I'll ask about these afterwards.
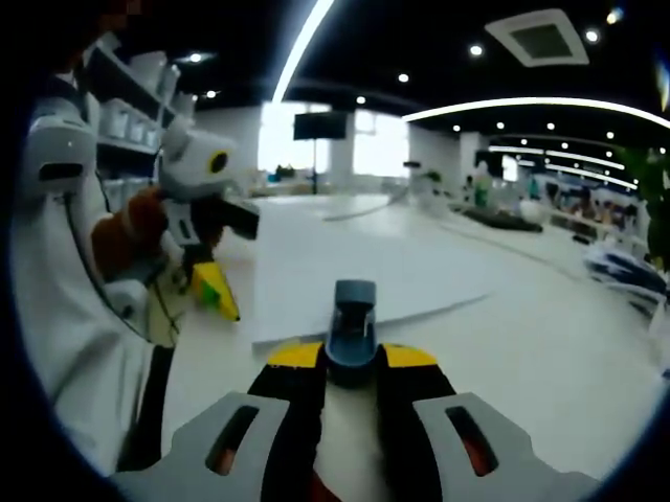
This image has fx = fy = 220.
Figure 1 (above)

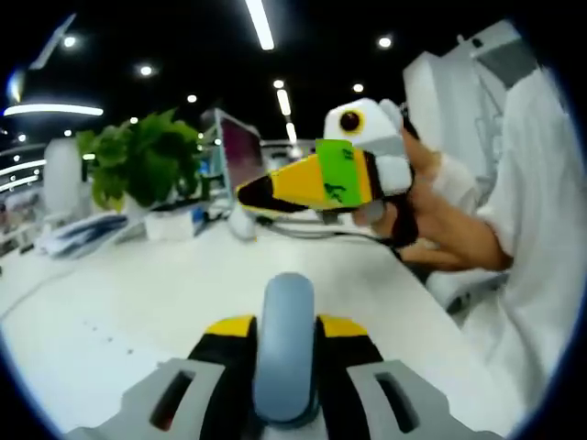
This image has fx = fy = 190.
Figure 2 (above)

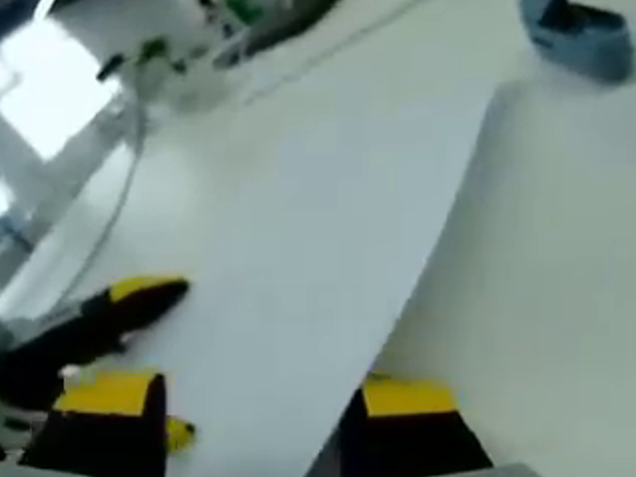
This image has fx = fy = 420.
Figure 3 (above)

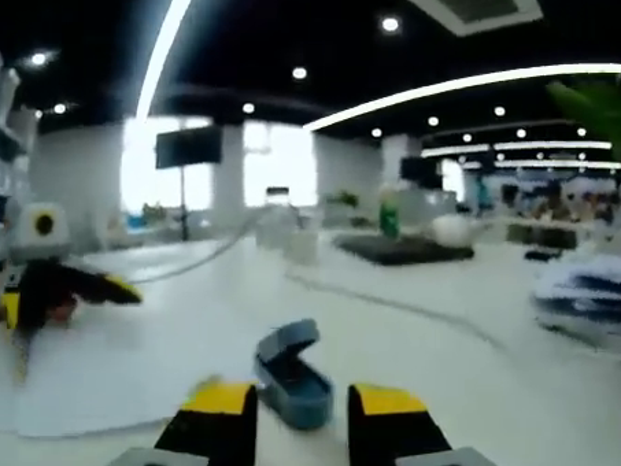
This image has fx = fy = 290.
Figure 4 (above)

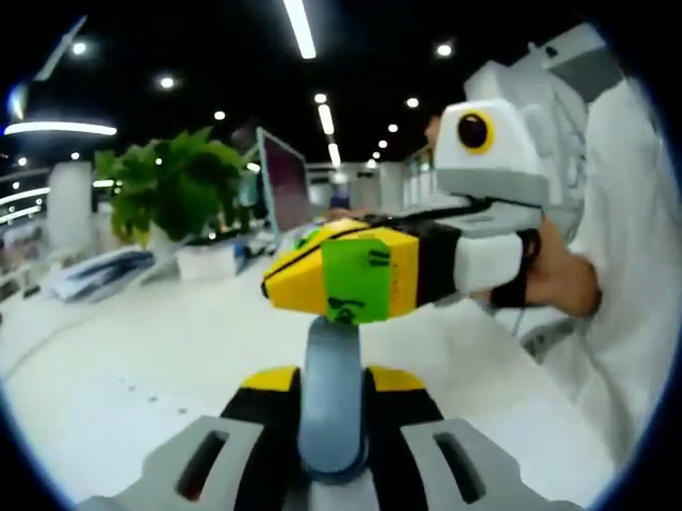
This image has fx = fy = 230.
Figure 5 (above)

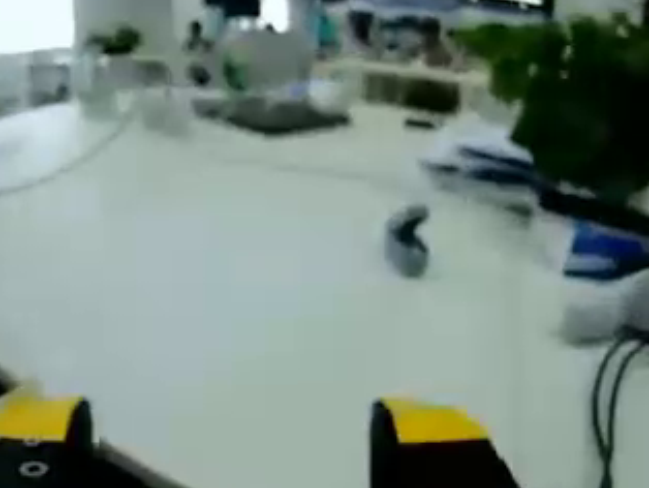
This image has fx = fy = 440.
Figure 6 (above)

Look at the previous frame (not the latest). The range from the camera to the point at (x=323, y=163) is 213.3 in.
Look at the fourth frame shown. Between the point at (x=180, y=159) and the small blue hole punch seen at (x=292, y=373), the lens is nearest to the small blue hole punch seen at (x=292, y=373).
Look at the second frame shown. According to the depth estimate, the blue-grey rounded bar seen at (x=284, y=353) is 2.4 in from the camera.
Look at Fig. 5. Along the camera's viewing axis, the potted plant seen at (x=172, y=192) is 9.9 in out.
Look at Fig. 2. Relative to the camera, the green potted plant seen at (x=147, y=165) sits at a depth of 10.0 in.
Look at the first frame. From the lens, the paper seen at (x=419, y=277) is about 9.3 in away.
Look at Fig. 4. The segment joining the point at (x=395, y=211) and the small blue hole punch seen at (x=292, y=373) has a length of 35.6 in.
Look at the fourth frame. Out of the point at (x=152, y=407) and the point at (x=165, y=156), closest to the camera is the point at (x=152, y=407).
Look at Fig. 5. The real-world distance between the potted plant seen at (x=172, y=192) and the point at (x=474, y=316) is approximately 16.3 in.
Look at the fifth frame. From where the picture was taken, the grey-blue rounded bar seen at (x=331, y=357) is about 3.1 in away.
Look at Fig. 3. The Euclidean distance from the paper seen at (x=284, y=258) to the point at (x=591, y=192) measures 5.9 in.
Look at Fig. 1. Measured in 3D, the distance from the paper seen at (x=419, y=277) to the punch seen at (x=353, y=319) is 5.3 in.
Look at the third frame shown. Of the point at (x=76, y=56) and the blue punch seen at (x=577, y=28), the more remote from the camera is the point at (x=76, y=56).
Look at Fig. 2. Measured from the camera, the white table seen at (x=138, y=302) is 5.1 in away.
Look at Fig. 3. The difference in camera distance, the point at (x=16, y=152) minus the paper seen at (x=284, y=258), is 134.2 in.
